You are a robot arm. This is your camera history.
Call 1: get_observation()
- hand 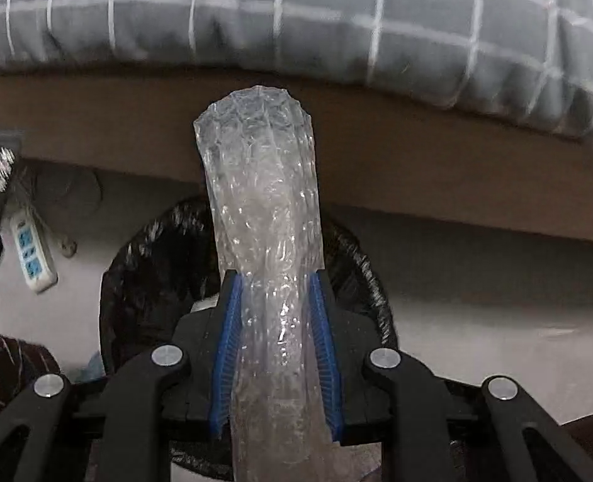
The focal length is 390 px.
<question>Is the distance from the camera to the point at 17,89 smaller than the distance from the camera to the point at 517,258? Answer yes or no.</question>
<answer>yes</answer>
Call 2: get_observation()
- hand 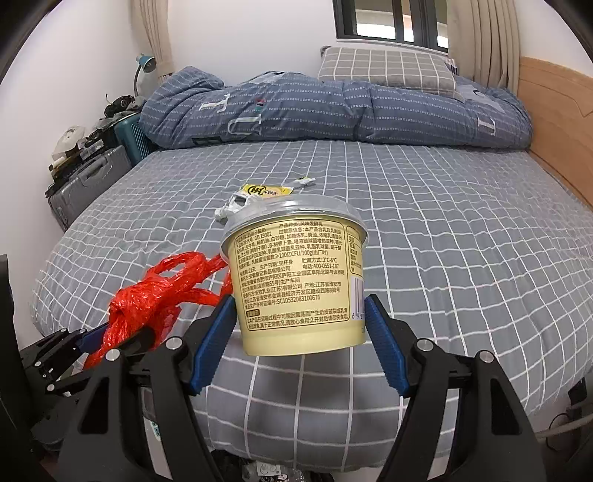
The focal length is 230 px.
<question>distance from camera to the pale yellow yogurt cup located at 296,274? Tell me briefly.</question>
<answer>10 centimeters.</answer>
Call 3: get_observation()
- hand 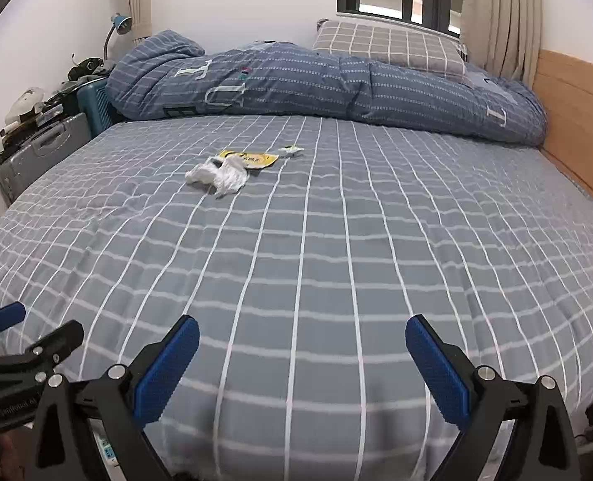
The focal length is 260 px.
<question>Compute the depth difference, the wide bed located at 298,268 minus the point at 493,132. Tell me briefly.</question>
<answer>Around -46 centimeters, I think.</answer>
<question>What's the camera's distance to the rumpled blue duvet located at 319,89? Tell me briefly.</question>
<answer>About 68 centimeters from the camera.</answer>
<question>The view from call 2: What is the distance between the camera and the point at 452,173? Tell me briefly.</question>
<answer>It's roughly 54 centimeters from the lens.</answer>
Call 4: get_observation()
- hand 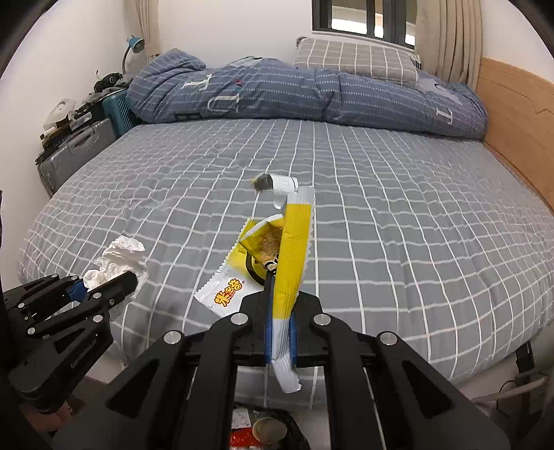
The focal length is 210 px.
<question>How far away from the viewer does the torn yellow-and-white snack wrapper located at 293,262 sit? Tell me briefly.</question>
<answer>It's roughly 8 centimeters from the lens.</answer>
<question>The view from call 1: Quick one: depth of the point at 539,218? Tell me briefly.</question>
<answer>It's roughly 35 centimeters from the lens.</answer>
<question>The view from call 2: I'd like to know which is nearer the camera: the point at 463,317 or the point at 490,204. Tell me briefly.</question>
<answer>The point at 463,317 is closer to the camera.</answer>
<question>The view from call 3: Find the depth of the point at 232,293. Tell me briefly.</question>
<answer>22 centimeters from the camera.</answer>
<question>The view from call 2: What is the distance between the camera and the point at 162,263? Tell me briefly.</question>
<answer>About 19 centimeters from the camera.</answer>
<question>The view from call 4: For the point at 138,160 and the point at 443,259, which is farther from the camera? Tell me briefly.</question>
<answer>The point at 138,160, by depth.</answer>
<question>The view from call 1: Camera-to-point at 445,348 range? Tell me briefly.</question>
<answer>The camera is 59 centimeters from the point at 445,348.</answer>
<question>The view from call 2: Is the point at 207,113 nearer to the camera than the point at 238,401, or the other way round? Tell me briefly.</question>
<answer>The point at 238,401, it seems.</answer>
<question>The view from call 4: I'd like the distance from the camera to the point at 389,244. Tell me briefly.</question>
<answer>It's about 29 centimeters away.</answer>
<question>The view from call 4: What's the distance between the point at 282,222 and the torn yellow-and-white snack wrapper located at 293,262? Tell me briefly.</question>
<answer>I get 6 centimeters.</answer>
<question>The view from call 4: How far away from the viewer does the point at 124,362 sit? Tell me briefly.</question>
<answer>It's about 18 centimeters away.</answer>
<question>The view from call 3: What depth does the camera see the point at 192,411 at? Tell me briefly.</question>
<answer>The depth is 14 centimeters.</answer>
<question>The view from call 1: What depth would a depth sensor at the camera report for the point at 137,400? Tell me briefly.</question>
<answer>Roughly 7 centimeters from the viewpoint.</answer>
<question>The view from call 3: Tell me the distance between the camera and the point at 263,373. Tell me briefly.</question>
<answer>Around 16 centimeters.</answer>
